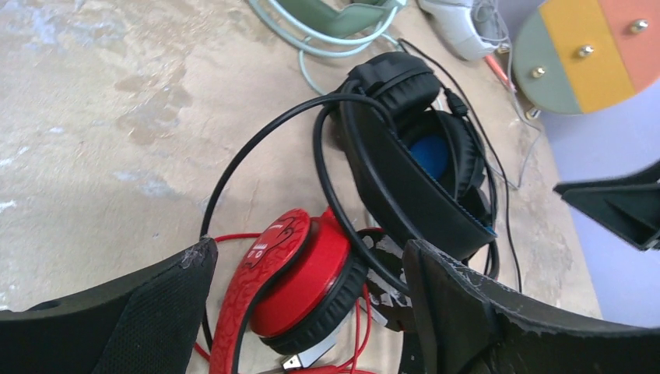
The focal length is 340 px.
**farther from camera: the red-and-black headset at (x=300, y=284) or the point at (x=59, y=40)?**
the point at (x=59, y=40)

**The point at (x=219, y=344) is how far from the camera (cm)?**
17.8 cm

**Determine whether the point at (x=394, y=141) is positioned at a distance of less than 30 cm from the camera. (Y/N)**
Y

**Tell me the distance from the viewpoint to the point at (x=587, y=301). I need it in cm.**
64.6 cm

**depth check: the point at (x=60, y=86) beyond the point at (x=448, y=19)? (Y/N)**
N

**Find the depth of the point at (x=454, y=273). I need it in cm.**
10.7 cm

